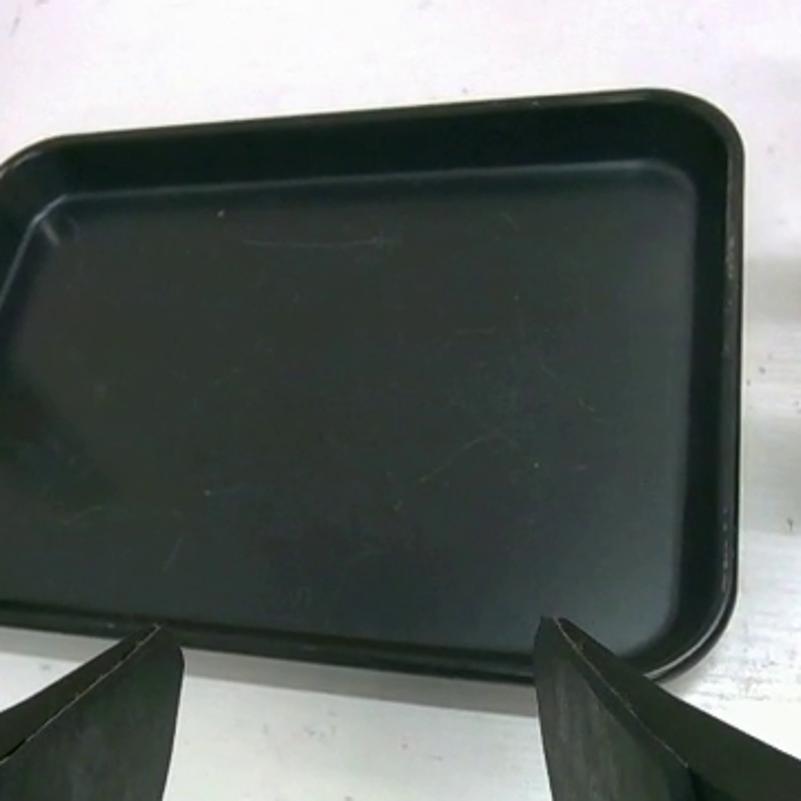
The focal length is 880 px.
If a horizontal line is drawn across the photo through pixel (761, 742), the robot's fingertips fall above it.
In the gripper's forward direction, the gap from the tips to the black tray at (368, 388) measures 7.1 inches.
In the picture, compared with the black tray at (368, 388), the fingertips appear lower.
